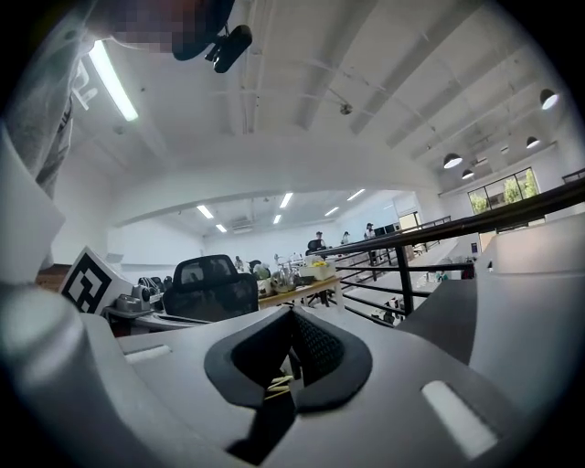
Input: Give me the depth of the spot at <205, 172>. Report lengths in m.
Output: 1.93
Input: Distance of the spot at <219, 174> from the lens in m?
Output: 2.00
Input: the spot at <388, 144> or the spot at <172, 189> nearer to camera
Output: spot at <172, 189>
Input: Estimate the camera's range to the spot at <216, 305>. Report lengths in m.
Output: 0.64
Input: Give me the range from the camera to the spot at <262, 154>. Report lengths in m.
Output: 2.26
Input: How far is it from the spot at <205, 172> over to the spot at <262, 154> in m?
Output: 1.05
